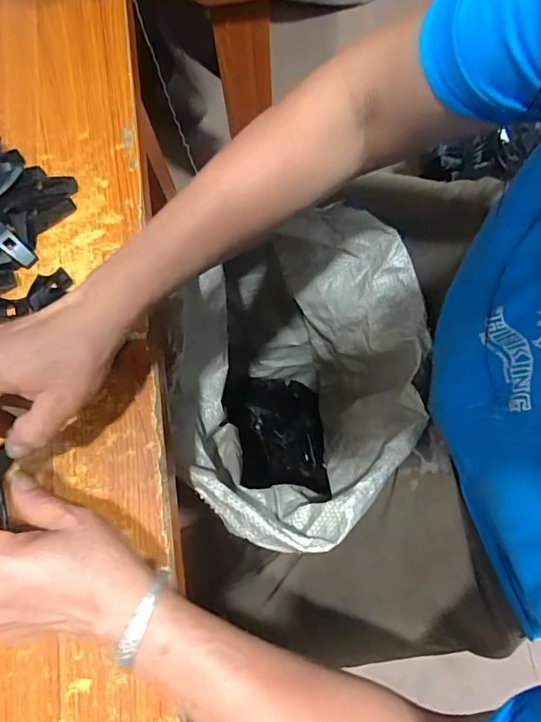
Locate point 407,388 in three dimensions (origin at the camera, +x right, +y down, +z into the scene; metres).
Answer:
(0.145, 0.029, 0.487)

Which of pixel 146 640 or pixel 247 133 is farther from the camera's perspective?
pixel 247 133

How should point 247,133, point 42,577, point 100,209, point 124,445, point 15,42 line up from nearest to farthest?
point 42,577, point 247,133, point 124,445, point 100,209, point 15,42

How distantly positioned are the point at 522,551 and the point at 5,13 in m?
0.659

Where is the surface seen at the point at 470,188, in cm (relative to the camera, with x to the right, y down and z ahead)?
(22.3, -19.3, 51.3)

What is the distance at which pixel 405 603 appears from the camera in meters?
0.428

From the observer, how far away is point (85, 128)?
43.6cm

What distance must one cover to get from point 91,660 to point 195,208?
32.8cm

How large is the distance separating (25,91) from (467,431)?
0.520 m

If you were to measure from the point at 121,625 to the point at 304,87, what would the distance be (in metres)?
0.359

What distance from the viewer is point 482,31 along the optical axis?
0.237m

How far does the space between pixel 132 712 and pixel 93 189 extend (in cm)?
42.0

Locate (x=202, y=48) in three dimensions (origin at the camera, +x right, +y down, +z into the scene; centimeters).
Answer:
(-15.9, -73.0, 107.5)

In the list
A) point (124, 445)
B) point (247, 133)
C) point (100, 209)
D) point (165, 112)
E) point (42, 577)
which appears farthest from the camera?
point (165, 112)

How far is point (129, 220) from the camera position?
0.411 metres

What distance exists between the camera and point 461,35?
0.245 metres

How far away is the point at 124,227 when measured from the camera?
410mm

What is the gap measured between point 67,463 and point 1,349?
0.128 meters

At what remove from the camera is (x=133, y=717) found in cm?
32.3

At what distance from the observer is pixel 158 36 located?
0.995 m

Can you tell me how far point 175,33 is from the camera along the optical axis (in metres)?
1.003

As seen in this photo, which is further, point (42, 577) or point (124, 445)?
point (124, 445)

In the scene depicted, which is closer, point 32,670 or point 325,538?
point 32,670
